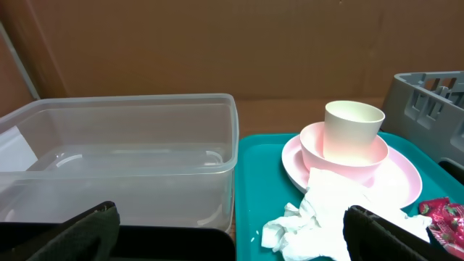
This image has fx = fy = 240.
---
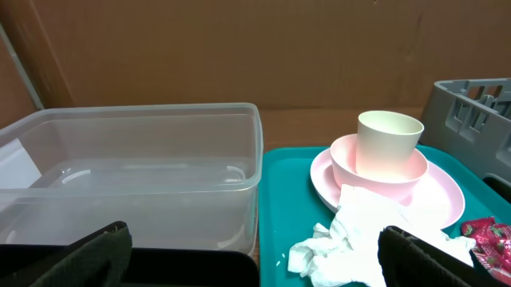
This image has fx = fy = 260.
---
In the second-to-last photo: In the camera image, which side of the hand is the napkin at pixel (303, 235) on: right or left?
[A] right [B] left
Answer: [A] right
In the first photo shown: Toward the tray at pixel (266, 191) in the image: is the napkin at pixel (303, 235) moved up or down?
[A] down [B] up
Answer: [B] up
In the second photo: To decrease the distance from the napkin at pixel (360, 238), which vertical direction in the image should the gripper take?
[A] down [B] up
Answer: [A] down
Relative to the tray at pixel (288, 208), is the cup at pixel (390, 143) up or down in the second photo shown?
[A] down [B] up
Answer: [B] up
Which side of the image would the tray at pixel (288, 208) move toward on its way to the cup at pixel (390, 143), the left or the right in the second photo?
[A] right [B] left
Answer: [A] right
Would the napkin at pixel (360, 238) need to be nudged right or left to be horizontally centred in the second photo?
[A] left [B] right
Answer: [A] left
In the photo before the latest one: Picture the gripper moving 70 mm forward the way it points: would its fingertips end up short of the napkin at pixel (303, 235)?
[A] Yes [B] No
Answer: [A] Yes
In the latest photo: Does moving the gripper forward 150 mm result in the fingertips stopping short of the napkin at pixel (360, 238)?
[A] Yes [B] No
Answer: [B] No
